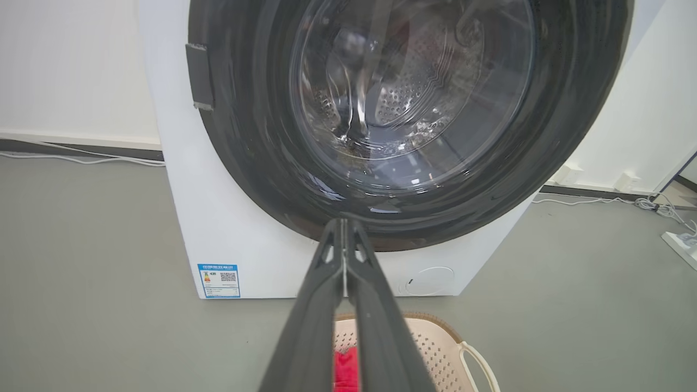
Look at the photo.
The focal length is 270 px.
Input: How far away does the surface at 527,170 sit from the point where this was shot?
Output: 360 mm
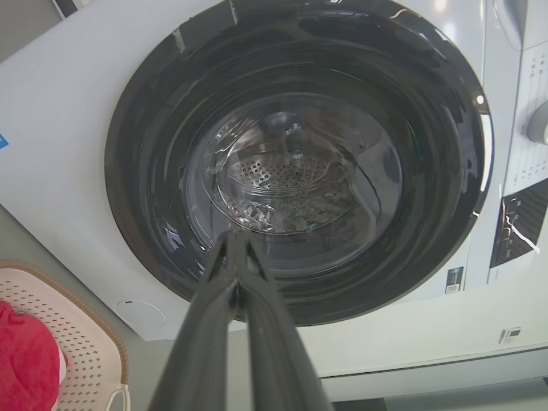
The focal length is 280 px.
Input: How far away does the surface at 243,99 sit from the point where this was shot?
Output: 307 mm
